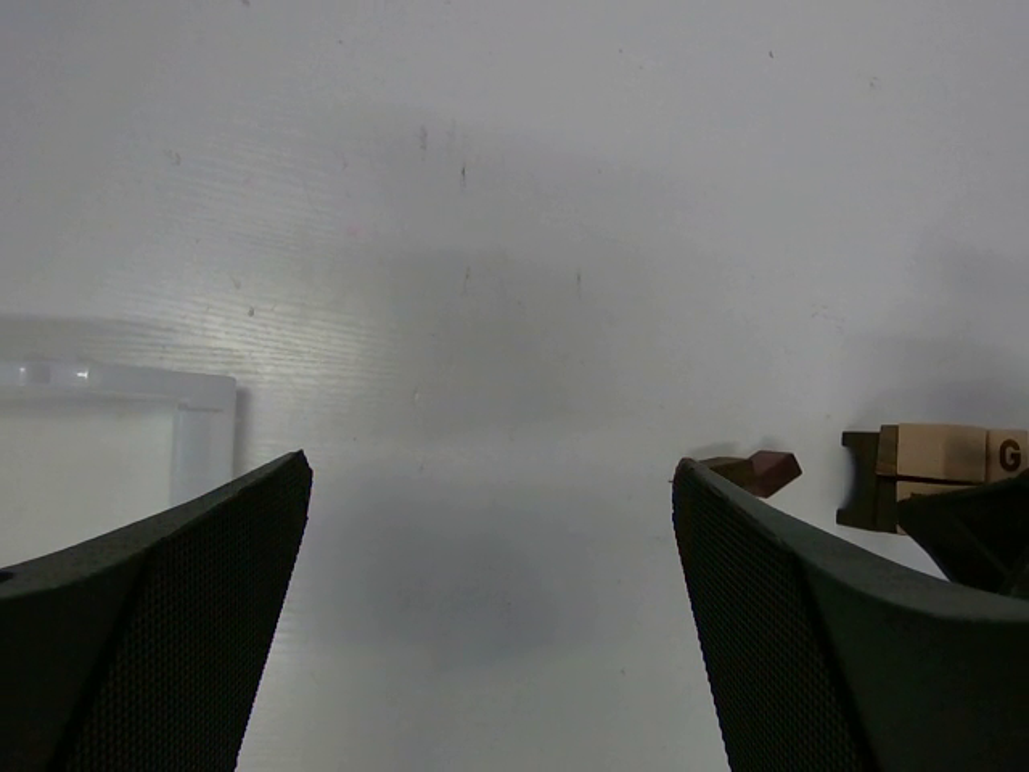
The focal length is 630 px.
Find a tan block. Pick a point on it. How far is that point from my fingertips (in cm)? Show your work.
Where the fingertips would meet: pixel (487, 465), depth ≈ 14.9 cm
Tan block: pixel (934, 451), depth ≈ 33.7 cm
Forward = object depth − fingertip depth = 33.7 − 14.9 = 18.8 cm
Right of the fingertips ≈ 23.5 cm
Down from the fingertips ≈ 1.5 cm
Straight-line distance = √(forward² + right² + down²) = √(18.8² + 23.5² + 1.5²) = 30.1 cm
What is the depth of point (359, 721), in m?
0.32
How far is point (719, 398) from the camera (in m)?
0.38
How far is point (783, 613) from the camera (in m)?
0.09
